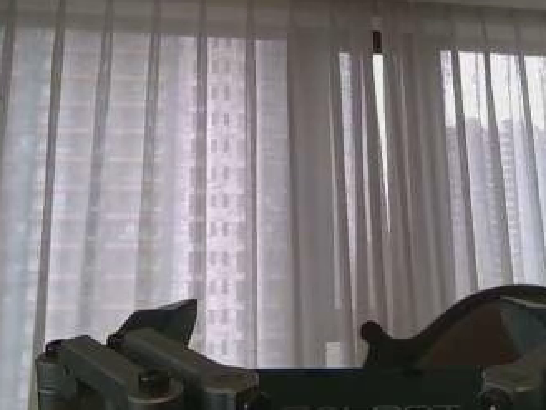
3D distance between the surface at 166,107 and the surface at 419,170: 1071 mm
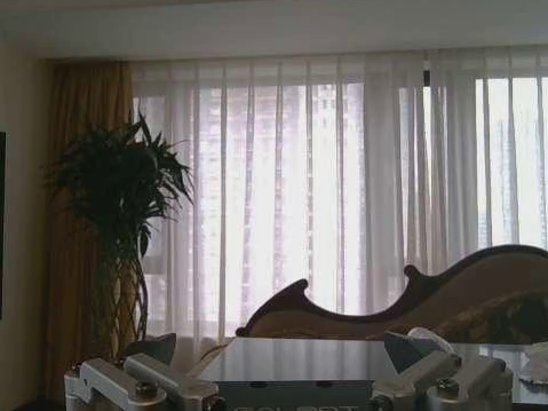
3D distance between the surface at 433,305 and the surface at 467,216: 885 mm
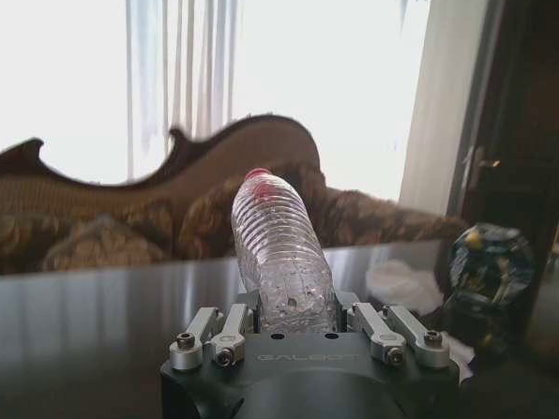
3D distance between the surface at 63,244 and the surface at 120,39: 1256 mm
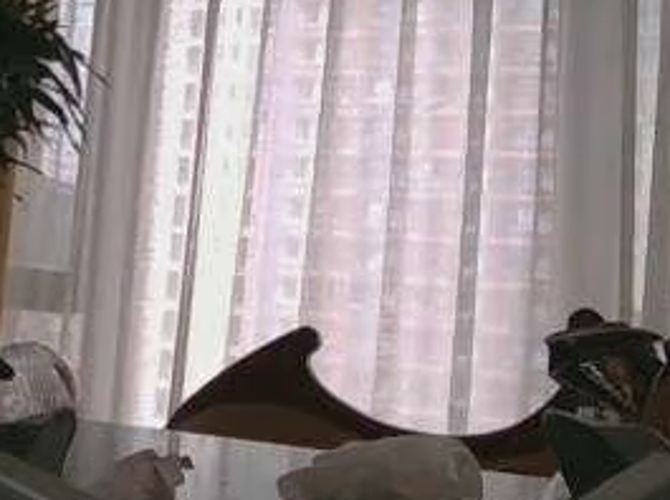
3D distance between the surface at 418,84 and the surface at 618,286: 715 mm
